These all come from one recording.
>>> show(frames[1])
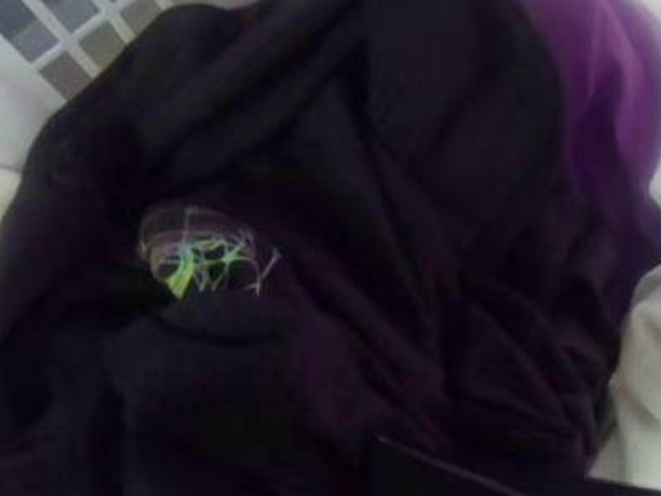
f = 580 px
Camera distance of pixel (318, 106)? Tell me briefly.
0.163 m or so.
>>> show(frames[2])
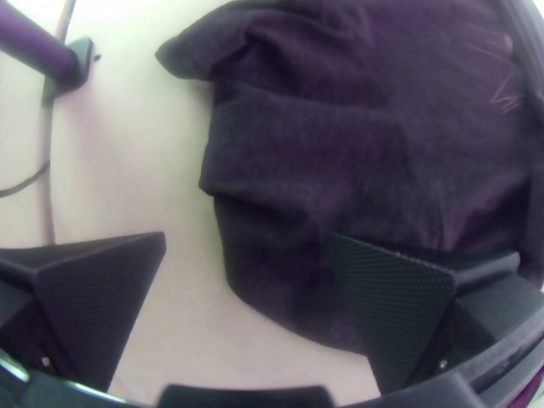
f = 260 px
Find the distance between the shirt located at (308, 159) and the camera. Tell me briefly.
I'd estimate 0.127 m.
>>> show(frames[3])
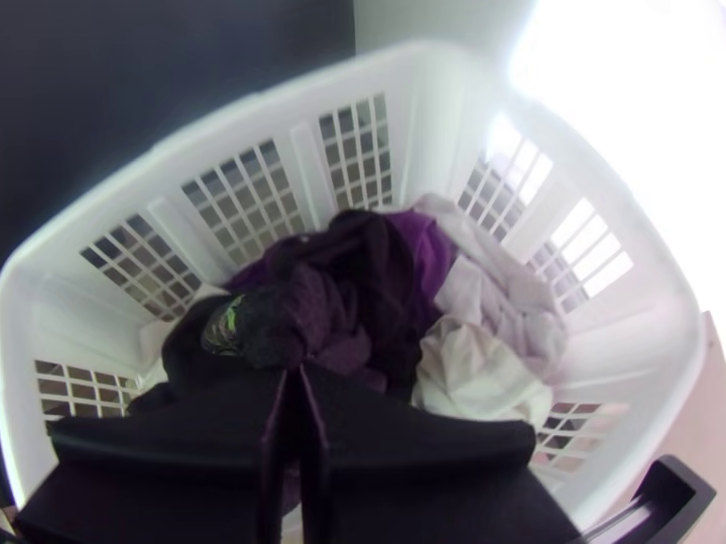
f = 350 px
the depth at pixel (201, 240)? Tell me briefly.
Pixel (201, 240) sits about 0.348 m away.
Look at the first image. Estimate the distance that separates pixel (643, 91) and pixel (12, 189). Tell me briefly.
That's roughly 0.262 m.
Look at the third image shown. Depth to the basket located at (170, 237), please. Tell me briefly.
That's 0.318 m.
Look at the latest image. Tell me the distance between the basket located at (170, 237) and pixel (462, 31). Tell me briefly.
Around 0.639 m, point to point.
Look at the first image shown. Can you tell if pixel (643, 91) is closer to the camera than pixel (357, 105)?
no
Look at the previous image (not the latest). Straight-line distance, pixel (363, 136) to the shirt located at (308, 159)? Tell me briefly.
About 0.033 m, straight-line.
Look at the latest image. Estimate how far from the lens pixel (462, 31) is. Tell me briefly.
The depth is 0.547 m.
